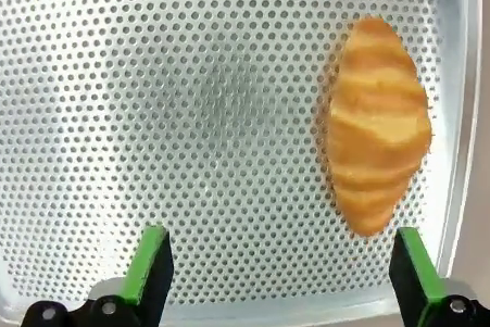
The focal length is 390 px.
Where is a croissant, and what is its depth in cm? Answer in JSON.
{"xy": [377, 138], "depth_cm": 22.3}
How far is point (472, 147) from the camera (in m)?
0.281
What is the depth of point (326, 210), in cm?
28.2
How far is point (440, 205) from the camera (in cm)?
29.8
